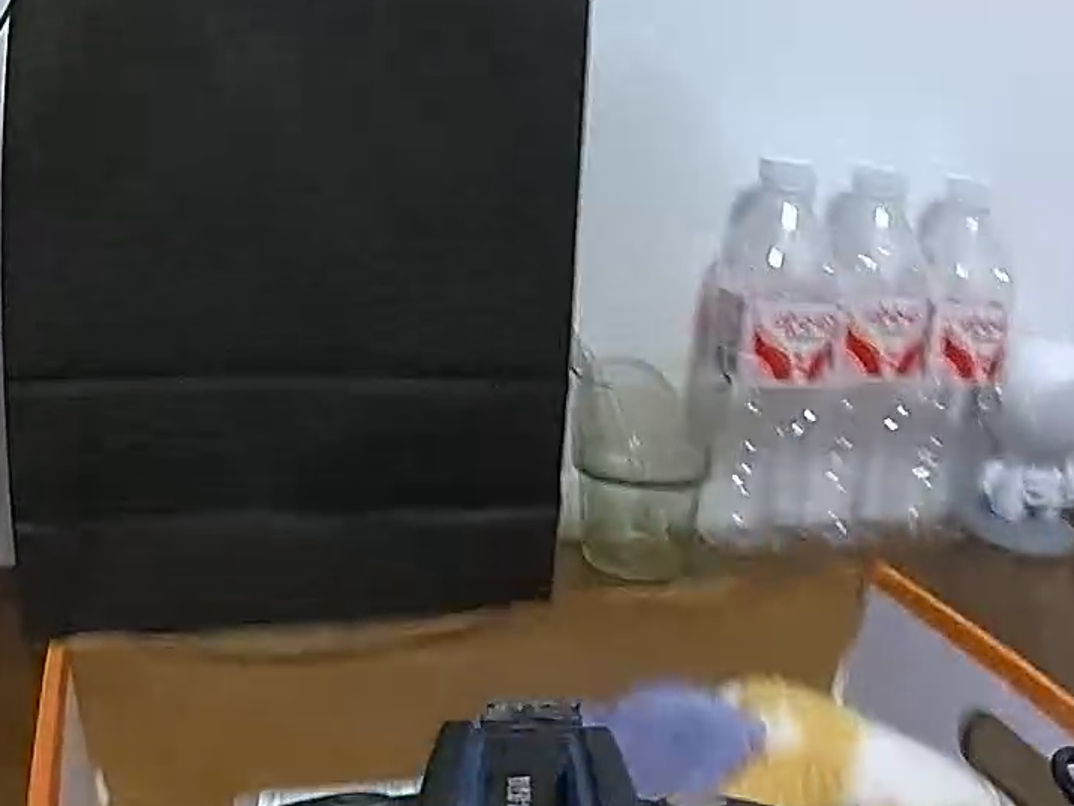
To centre the plastic bottle located at (772, 322) in a zoomed-in view, which direction should the view window pan, right or left? -> right
To get the plastic bottle located at (772, 322) out of the picture by the shortest sideways route, do I slide it left or right? -> right
